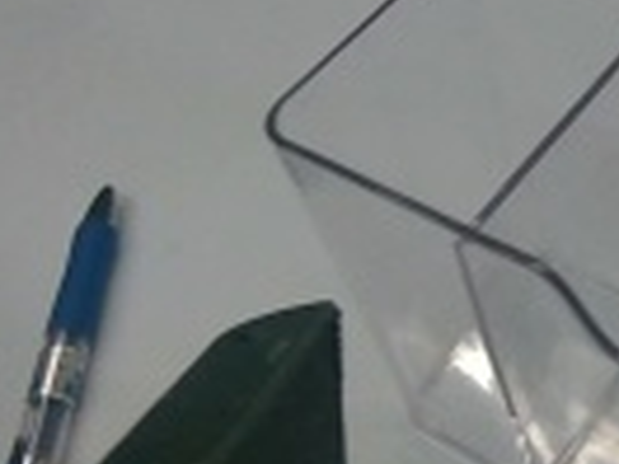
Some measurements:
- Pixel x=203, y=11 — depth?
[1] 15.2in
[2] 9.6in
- 1
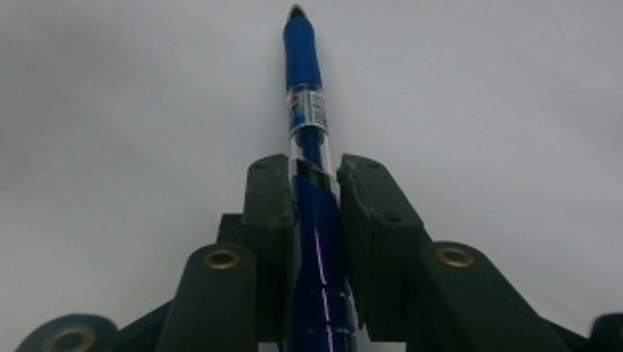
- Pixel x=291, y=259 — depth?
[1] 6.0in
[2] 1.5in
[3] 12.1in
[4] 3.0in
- 4
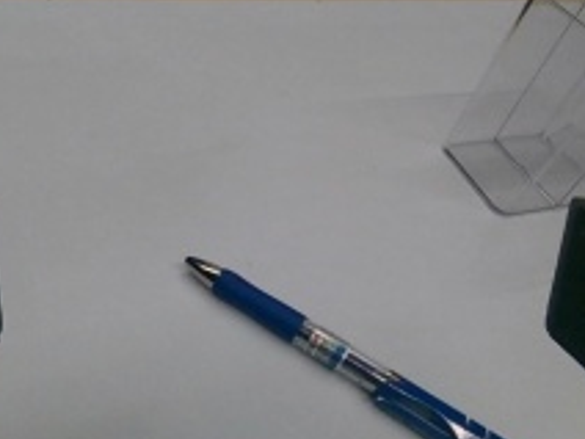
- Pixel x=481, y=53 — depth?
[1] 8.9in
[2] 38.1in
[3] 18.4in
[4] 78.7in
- 3
